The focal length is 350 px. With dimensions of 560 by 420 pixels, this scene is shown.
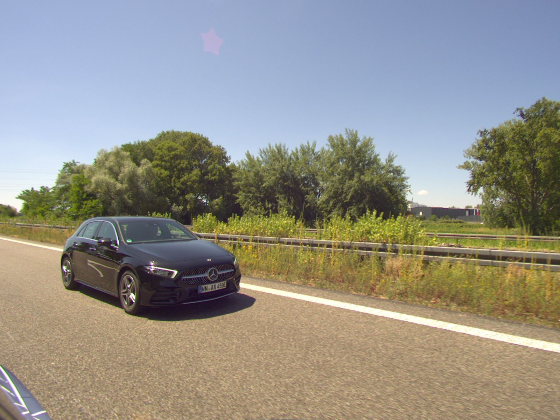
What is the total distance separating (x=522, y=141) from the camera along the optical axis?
59.9m

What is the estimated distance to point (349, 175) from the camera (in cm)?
3509

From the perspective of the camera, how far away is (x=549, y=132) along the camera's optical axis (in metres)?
52.9

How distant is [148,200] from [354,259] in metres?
78.0

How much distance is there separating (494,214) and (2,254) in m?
88.3

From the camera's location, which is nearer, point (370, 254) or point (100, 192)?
point (370, 254)

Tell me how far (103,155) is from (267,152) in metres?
51.7

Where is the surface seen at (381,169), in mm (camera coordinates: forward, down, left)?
(35217, -3976, -10345)

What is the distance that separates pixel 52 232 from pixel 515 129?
68.6 m

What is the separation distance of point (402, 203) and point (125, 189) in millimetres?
61262

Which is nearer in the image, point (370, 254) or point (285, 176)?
point (370, 254)

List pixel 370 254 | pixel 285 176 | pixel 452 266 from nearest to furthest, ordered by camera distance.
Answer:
pixel 452 266 → pixel 370 254 → pixel 285 176

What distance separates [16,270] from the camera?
939 centimetres

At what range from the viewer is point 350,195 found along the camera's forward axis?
3471 centimetres

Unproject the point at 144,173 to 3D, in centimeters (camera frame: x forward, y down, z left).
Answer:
(7973, -797, 3074)

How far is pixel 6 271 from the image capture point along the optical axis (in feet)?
31.2

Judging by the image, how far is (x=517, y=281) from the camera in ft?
19.2

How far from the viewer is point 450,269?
6.10 meters

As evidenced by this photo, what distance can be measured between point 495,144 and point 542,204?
14.2 meters

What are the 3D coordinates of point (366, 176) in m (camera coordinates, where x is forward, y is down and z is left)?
(38.00, -3.53, -9.47)

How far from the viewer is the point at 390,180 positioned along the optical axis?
1548 inches

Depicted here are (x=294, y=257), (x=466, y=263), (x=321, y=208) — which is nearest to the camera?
(x=466, y=263)

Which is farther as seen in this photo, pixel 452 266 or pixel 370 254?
pixel 370 254
